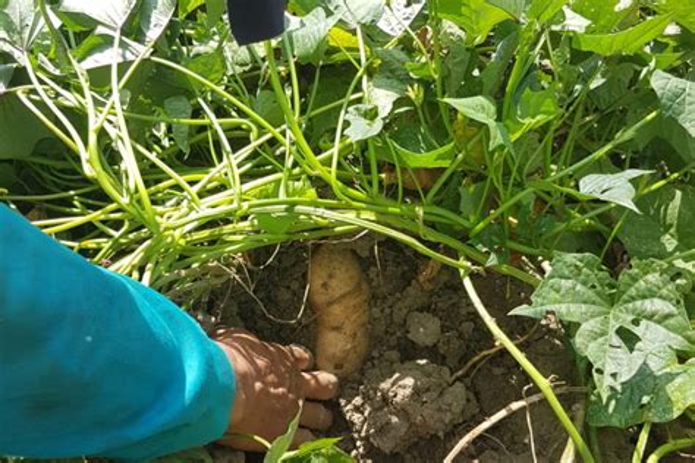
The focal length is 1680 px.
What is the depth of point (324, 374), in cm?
187.3
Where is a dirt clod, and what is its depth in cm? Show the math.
Location: (406, 405)
Opposite edges: (346, 416), (468, 393)
Span in the image = √((468 - 346)² + (416 - 393)²) = 124 px
Physical span ≈ 13.3 cm
Depth = focal length · physical span / span in the image = 1680 · 13.3 / 124 = 180.2 cm
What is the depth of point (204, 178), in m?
1.875
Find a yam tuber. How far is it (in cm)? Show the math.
Location: (339, 309)
Opposite edges: (333, 246), (345, 375)
Span in the image = √((345 - 333)² + (375 - 246)²) = 130 px
Physical span ≈ 14.6 cm
Depth = focal length · physical span / span in the image = 1680 · 14.6 / 130 = 188.7 cm
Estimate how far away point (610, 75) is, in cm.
176.5
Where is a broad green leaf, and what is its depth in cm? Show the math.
Location: (623, 38)
Opposite edges: (575, 47), (667, 24)
Span in the image = √((667 - 575)² + (47 - 24)²) = 95 px
Physical span ≈ 9.5 cm
Depth = focal length · physical span / span in the image = 1680 · 9.5 / 95 = 168.0 cm
